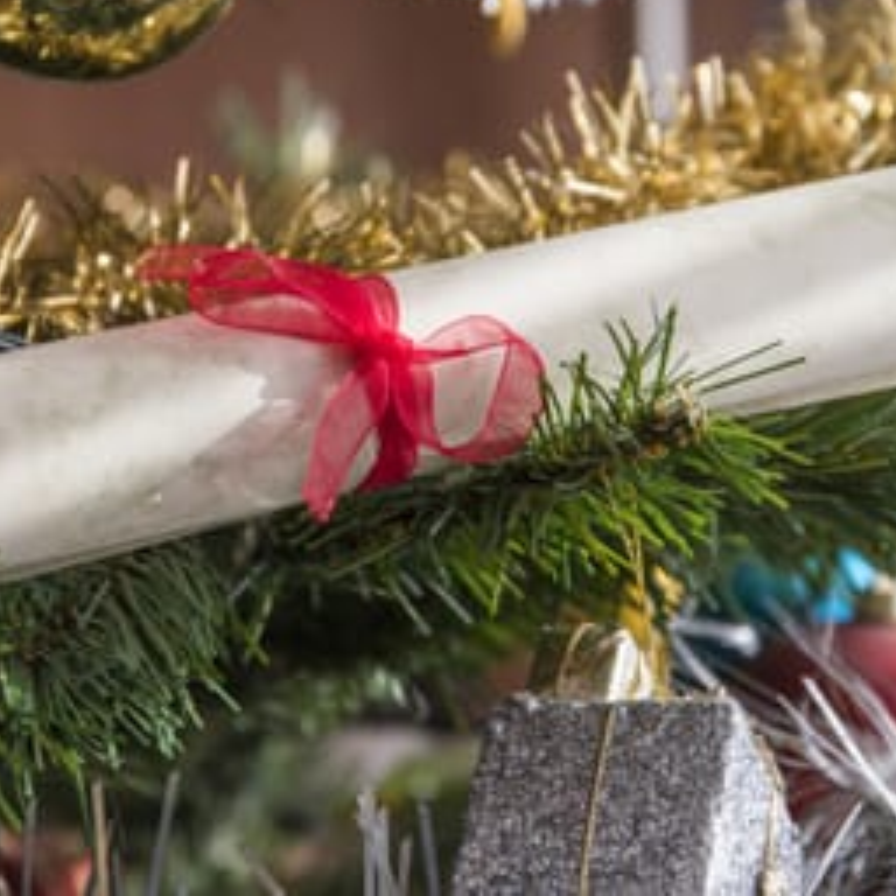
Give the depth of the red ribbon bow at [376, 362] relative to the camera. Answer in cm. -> 55.4
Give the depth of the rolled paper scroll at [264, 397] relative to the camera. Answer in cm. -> 54.9
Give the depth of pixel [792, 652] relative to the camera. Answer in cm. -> 67.7
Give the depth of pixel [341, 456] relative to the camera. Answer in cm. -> 54.7
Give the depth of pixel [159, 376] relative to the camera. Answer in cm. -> 54.4
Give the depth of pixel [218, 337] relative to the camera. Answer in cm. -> 55.5
